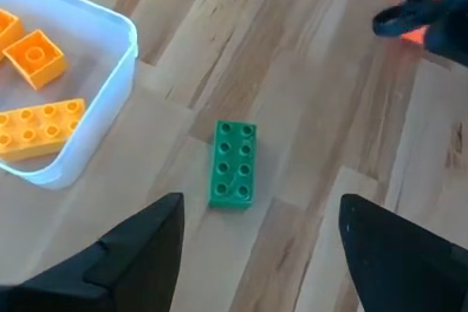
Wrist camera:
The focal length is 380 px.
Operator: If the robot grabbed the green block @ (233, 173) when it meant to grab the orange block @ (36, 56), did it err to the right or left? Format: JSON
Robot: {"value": "right"}
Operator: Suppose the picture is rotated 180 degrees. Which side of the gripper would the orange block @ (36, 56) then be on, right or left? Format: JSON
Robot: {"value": "right"}
